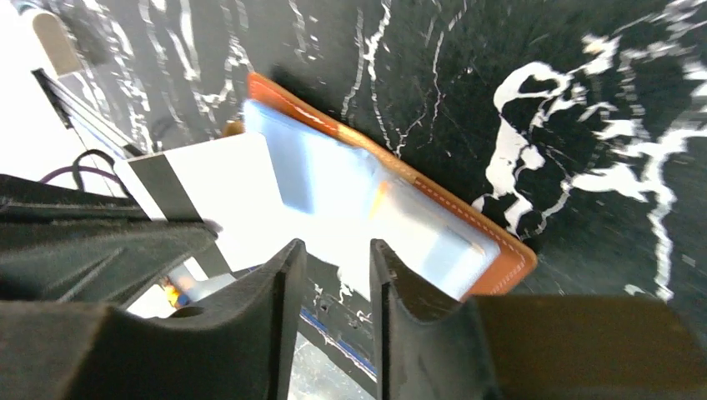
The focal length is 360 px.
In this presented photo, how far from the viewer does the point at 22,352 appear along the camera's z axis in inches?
1.21

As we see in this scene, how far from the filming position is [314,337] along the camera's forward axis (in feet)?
1.202

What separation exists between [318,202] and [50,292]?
122mm

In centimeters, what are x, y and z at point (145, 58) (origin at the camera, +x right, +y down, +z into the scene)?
(-15.8, -11.0, 27.0)

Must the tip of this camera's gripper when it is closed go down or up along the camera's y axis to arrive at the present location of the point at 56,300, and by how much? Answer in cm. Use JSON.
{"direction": "down", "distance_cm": 2.1}

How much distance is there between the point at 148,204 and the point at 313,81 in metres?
0.090

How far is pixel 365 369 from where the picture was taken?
1.066 feet

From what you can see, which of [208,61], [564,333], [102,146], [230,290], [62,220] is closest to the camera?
[564,333]

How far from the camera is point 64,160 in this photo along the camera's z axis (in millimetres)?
592

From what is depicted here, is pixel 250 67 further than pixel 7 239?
Yes

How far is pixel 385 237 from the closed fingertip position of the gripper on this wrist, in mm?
41

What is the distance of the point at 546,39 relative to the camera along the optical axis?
101 millimetres

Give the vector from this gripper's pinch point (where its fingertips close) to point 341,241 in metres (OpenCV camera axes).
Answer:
(0.000, 0.004, 0.061)

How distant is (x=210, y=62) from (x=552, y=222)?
0.202 m

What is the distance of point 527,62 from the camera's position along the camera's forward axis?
107mm

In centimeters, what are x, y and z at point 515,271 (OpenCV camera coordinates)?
(6.6, 2.7, 14.6)

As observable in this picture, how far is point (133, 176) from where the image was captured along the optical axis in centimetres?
13.9

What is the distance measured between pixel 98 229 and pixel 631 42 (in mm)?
181

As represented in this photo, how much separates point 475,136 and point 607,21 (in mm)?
50

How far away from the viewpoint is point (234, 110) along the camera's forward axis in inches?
8.95

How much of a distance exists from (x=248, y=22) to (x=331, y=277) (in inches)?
6.88

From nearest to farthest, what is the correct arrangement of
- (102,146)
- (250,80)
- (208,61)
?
1. (250,80)
2. (208,61)
3. (102,146)

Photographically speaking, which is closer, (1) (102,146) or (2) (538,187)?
(2) (538,187)

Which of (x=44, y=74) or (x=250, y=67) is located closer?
(x=250, y=67)

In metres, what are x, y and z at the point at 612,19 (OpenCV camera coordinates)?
(0.064, -0.046, 0.089)

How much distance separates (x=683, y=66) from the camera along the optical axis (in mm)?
86

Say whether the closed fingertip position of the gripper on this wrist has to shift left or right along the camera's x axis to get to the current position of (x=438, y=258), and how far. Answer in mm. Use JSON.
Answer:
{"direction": "right", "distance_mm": 47}
